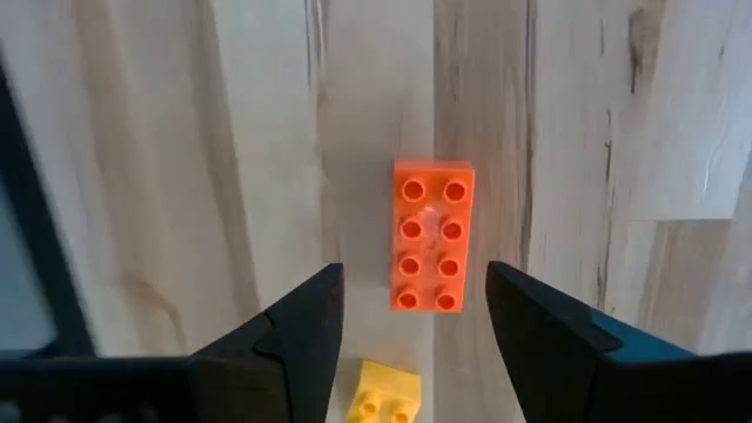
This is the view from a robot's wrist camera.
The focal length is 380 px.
What horizontal-and-vertical displacement aligns the gripper with the small yellow block near (382,394)? Answer in m.
left 0.011; down 0.093
left or right to line up w/ the red-orange block near (434,235)?
right
How much more forward travel do the fingers need to be level with the red-orange block near (434,235)? Answer in m. Leave out the unit.
0.045
How far forward must the end effector still travel before its fingertips draw level with the small yellow block near (382,394)? Answer in m. Leave out the unit.
0.047
